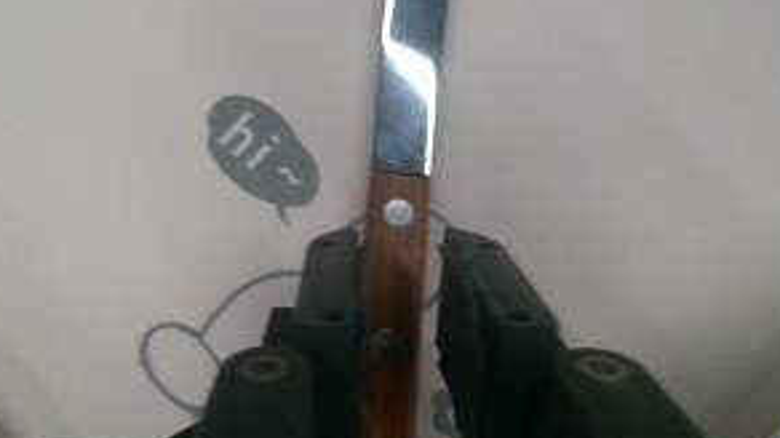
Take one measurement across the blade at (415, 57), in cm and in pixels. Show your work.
Physical span ≈ 1.2 cm
Endpoints: (383, 55), (438, 60)
Apparent span = √((438 - 383)² + (60 - 55)²) = 55 px
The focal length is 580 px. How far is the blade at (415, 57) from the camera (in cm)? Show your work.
Distance from the camera = focal length × physical span / apparent span = 580 × 1.2 / 55 = 12.7 cm
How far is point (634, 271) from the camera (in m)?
0.127
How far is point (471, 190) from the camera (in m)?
0.131
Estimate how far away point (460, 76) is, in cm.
13.6
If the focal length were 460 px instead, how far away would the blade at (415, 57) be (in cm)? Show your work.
Distance from the camera = focal length × physical span / apparent span = 460 × 1.2 / 55 = 10.0 cm
